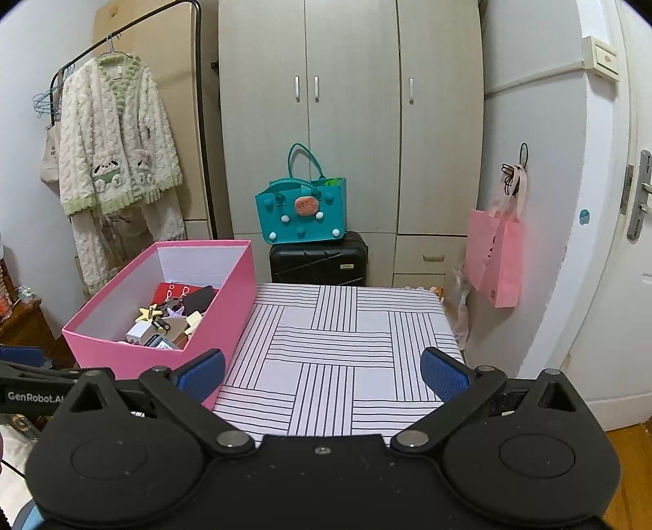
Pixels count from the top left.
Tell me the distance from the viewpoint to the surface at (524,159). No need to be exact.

roughly 74 cm

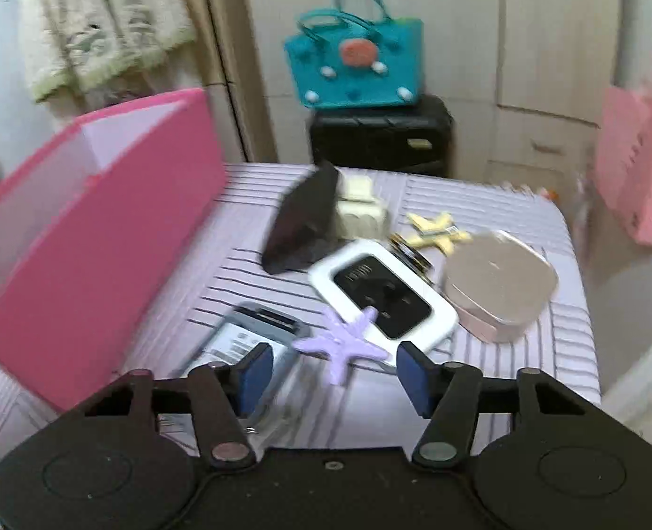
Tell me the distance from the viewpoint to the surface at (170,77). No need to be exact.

roughly 105 cm

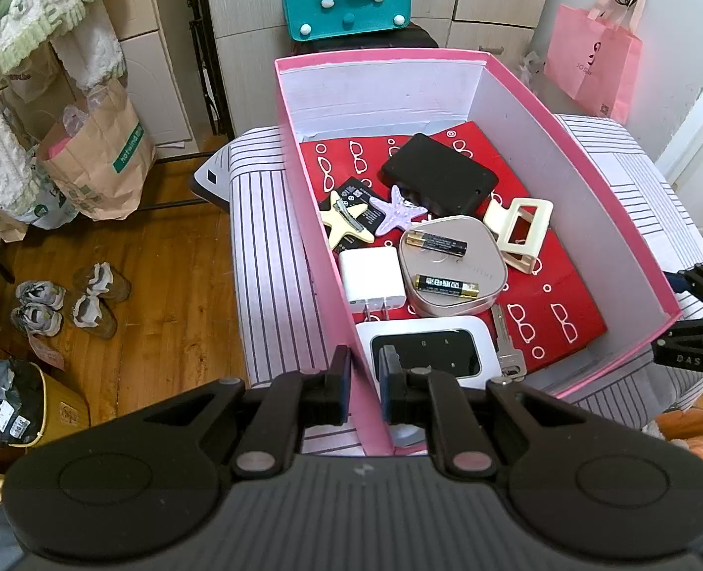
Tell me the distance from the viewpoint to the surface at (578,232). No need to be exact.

roughly 25 cm

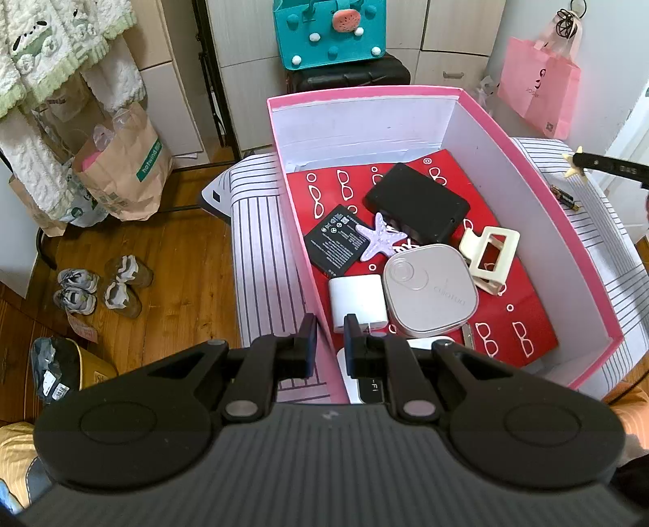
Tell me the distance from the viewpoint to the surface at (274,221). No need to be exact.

roughly 30 cm

